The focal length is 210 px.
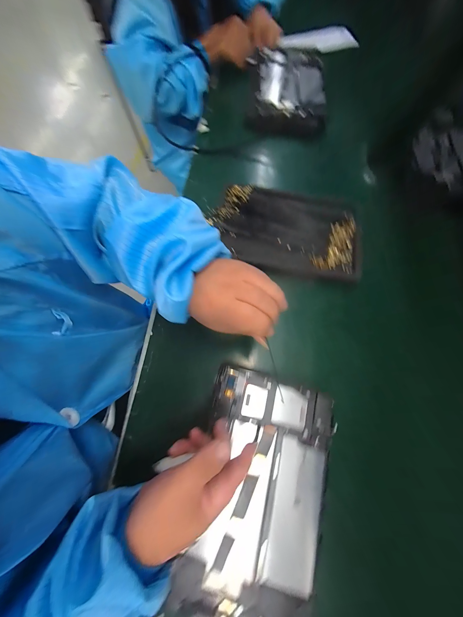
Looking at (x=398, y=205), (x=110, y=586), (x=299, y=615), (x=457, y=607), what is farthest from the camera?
(x=398, y=205)

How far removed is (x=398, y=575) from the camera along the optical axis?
0.951 feet

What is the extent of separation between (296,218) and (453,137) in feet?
1.261

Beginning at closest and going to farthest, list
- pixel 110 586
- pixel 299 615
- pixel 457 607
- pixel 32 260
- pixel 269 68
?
pixel 110 586 < pixel 32 260 < pixel 299 615 < pixel 457 607 < pixel 269 68

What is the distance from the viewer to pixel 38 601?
0.506ft

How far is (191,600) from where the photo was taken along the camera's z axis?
0.214m

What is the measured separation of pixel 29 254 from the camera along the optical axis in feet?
0.574

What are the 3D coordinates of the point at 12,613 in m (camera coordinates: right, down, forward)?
(-0.155, 0.217, 0.150)

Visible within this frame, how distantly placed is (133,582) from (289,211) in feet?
1.491

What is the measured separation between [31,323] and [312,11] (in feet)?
4.843

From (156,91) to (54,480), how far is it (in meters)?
0.718

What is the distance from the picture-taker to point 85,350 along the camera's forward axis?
237 mm

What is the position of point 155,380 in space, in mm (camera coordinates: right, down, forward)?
(-124, 117, 341)

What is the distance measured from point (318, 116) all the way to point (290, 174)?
11.2cm

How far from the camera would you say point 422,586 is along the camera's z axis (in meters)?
0.278

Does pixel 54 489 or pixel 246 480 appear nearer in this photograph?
pixel 54 489

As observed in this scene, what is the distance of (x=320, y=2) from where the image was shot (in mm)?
835

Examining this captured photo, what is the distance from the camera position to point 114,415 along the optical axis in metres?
0.276

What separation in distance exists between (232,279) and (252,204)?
239mm

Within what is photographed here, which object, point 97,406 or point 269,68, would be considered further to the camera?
point 269,68

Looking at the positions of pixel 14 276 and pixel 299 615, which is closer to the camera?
pixel 14 276

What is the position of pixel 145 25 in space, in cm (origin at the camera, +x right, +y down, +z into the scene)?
(-17.4, -57.1, 42.5)

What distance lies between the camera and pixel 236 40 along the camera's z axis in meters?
0.477
